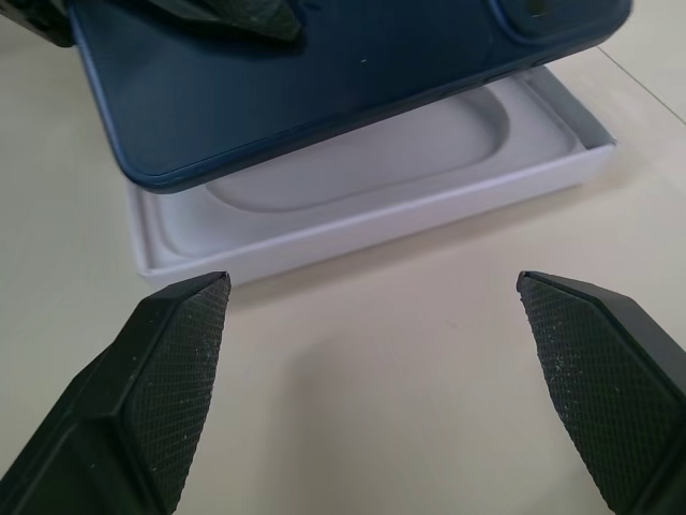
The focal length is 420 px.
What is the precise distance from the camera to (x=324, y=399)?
5.40 inches

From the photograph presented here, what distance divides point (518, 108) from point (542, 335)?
14.6 centimetres

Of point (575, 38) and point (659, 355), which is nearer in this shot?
point (659, 355)

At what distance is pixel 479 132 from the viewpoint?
19.3cm

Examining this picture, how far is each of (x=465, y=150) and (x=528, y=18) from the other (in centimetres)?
6.9

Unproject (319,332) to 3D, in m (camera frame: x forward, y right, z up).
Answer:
(0.151, -0.006, -0.027)

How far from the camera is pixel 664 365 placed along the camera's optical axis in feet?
0.199

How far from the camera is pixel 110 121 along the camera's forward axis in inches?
4.44

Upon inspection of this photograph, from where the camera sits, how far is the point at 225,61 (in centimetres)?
11.4

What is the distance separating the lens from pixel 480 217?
0.179m

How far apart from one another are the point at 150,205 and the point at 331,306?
0.273ft

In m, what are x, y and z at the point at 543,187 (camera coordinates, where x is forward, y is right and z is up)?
(0.179, 0.088, 0.030)

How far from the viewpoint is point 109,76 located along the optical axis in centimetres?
11.3

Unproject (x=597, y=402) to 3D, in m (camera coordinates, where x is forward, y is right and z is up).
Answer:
(0.072, 0.045, -0.025)

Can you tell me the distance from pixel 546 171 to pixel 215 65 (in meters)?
0.132

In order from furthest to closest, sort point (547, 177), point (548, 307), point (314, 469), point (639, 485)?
point (547, 177)
point (314, 469)
point (548, 307)
point (639, 485)

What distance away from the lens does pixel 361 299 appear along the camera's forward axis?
158 mm

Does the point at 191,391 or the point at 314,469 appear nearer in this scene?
the point at 191,391

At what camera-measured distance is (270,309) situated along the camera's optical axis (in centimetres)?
15.6

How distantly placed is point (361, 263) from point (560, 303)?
0.293 ft

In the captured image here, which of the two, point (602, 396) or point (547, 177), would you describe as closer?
point (602, 396)

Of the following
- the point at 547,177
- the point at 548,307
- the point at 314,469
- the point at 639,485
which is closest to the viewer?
the point at 639,485
